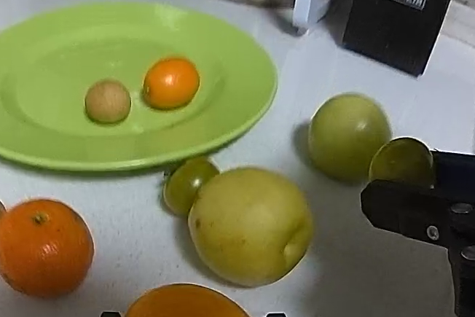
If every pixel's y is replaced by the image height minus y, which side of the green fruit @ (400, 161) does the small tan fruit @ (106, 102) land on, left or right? left
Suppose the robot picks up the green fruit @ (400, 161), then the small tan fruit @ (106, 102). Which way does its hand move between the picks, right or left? left
